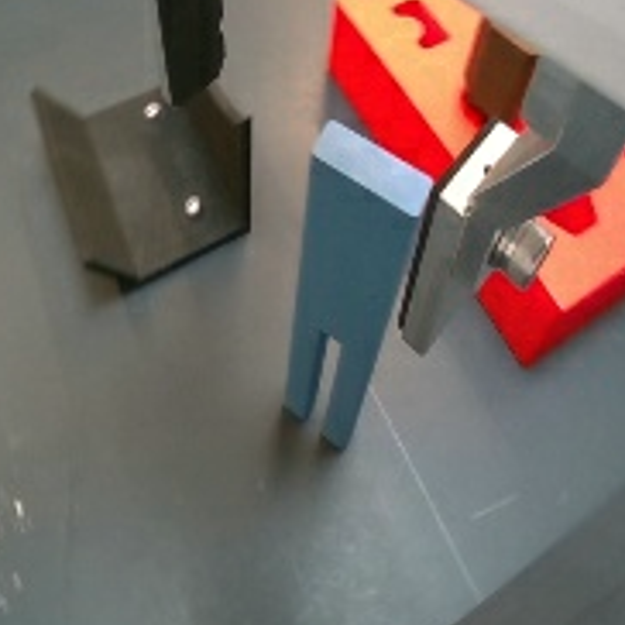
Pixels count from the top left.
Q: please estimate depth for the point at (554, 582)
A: Somewhere near 0.264m.
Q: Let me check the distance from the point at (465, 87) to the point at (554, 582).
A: It comes to 0.217m.
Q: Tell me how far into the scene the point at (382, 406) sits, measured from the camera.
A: 0.312m or so.
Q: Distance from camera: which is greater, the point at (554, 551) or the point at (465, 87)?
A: The point at (465, 87), I'd say.
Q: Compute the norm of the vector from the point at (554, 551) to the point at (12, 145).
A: Somewhere around 0.388m.
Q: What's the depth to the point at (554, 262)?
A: The camera is 0.303m from the point at (554, 262).
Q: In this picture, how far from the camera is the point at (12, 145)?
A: Its depth is about 0.362m.
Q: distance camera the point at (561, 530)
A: It's 0.294m away.
